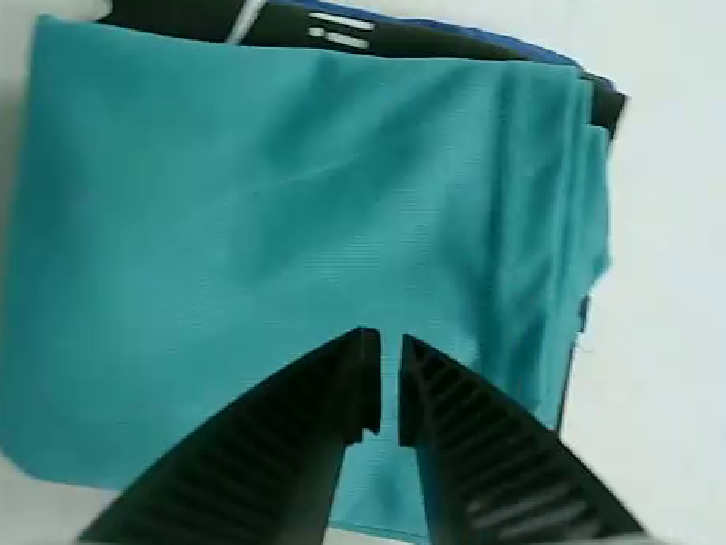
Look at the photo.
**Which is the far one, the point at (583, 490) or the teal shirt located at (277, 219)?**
the teal shirt located at (277, 219)

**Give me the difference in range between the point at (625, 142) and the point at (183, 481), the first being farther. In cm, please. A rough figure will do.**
20 centimeters

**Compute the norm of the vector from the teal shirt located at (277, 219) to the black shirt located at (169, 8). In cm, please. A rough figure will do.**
8 centimeters

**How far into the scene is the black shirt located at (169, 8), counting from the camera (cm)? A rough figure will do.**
22 centimeters

